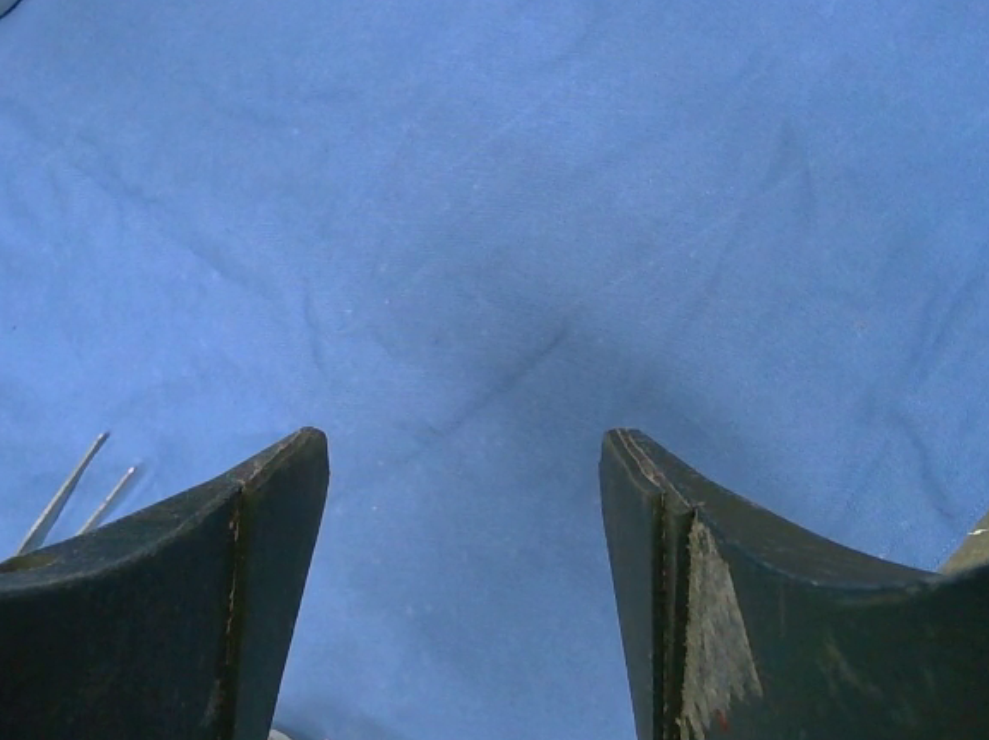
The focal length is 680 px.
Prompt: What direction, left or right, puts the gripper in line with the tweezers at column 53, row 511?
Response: left

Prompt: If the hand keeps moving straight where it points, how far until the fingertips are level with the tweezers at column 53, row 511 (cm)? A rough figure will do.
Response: 5 cm

